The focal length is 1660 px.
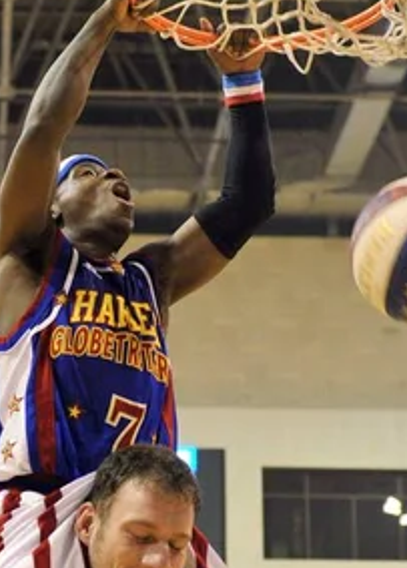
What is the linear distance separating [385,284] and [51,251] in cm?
305

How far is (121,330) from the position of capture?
4.40m

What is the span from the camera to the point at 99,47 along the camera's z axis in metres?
4.55

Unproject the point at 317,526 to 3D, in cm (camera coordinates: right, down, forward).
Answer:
(174, 368, 2513)

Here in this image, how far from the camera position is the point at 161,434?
439cm

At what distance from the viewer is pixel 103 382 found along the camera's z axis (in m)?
4.28

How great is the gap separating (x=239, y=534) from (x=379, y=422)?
291 centimetres

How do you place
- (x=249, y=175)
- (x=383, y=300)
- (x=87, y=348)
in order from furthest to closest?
(x=383, y=300) > (x=249, y=175) > (x=87, y=348)

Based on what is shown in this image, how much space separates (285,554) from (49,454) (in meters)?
21.1

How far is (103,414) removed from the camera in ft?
13.9

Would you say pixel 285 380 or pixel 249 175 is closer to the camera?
pixel 249 175

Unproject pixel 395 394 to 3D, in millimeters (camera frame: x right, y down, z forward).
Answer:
(3148, 1805, 27240)

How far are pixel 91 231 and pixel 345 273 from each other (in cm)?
2293

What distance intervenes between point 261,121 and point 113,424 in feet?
4.25

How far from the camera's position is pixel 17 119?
88.6ft

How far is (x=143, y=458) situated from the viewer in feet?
12.0

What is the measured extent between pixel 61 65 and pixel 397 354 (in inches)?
915

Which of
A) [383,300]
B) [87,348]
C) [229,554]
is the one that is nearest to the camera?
[87,348]

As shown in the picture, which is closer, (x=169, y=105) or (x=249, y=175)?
(x=249, y=175)

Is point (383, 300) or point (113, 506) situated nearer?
point (113, 506)

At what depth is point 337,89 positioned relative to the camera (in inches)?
985

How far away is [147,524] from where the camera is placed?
140 inches

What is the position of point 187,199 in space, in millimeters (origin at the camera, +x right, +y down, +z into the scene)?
(-263, -1368, 27251)
